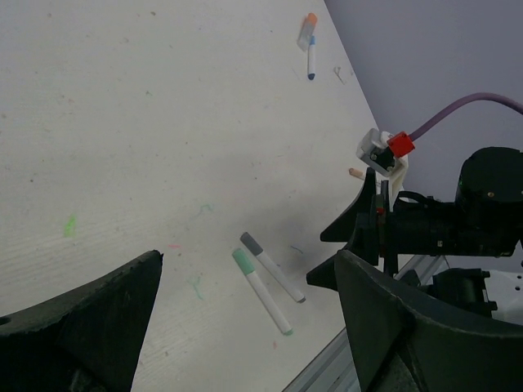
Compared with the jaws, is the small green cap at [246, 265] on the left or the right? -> left
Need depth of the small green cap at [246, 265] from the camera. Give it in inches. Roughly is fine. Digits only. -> 15
